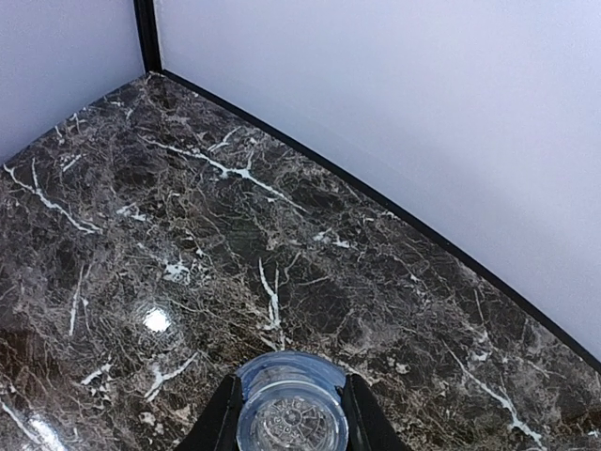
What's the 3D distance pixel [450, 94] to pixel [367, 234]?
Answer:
About 0.192 m, straight-line.
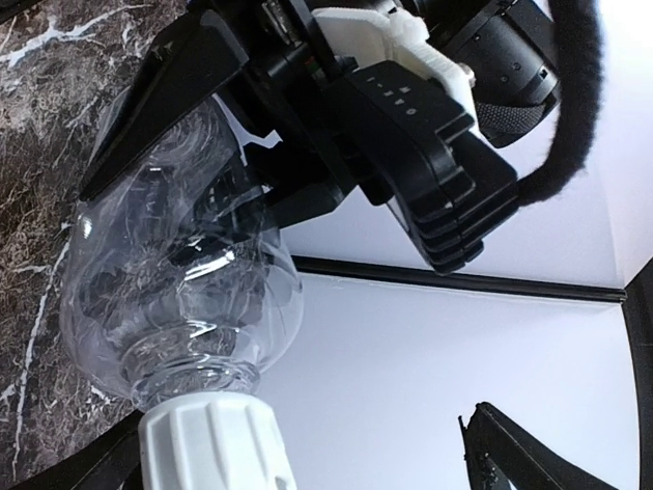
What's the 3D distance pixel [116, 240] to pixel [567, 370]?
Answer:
About 0.873 m, straight-line.
